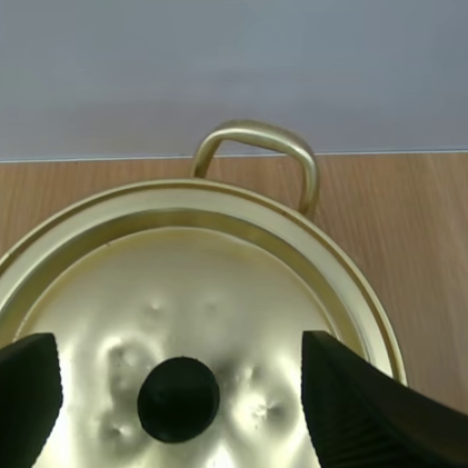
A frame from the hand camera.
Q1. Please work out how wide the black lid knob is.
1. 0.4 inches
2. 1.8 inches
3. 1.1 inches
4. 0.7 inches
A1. 3.

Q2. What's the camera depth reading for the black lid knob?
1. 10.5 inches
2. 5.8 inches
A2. 2.

